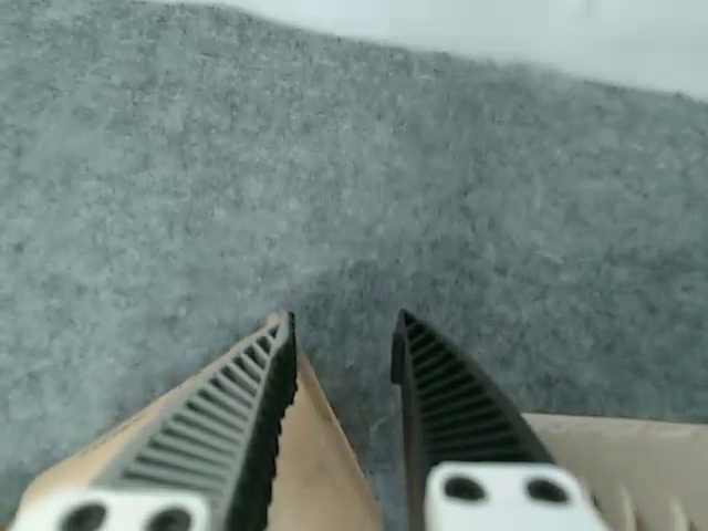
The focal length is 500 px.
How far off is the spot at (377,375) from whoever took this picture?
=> 19.6 cm, roughly.
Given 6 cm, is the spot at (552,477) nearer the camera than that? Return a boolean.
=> false
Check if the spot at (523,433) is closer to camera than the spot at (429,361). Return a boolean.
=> true
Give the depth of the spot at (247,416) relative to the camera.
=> I'd say 9.5 cm.
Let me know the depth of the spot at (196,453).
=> I'd say 8.6 cm.
